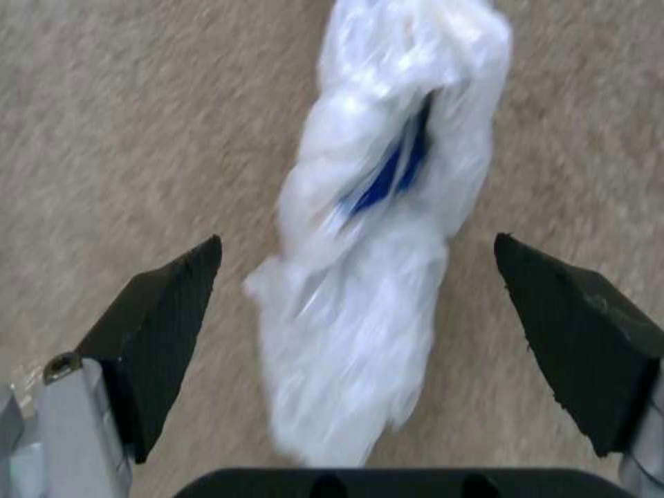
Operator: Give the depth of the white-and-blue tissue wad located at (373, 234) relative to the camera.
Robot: 4.4 inches
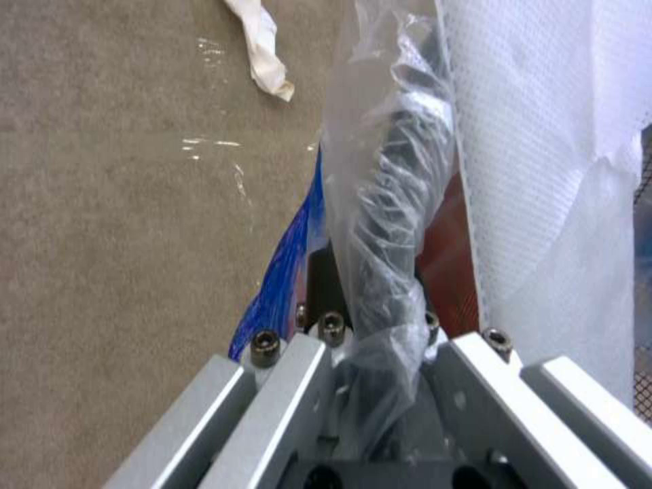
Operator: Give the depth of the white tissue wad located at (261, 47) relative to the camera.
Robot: 24.1 inches
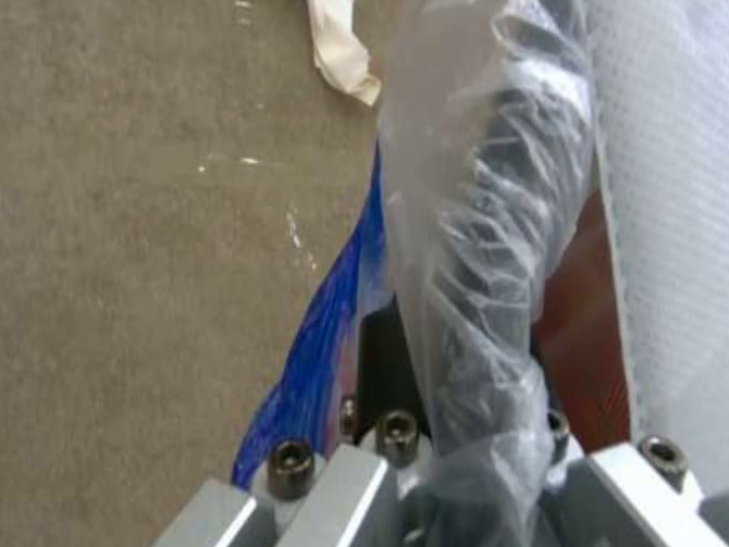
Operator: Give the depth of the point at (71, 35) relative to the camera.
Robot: 20.6 inches
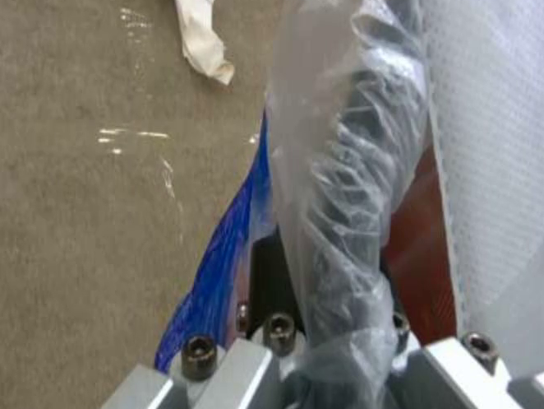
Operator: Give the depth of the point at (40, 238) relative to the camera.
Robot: 16.9 inches
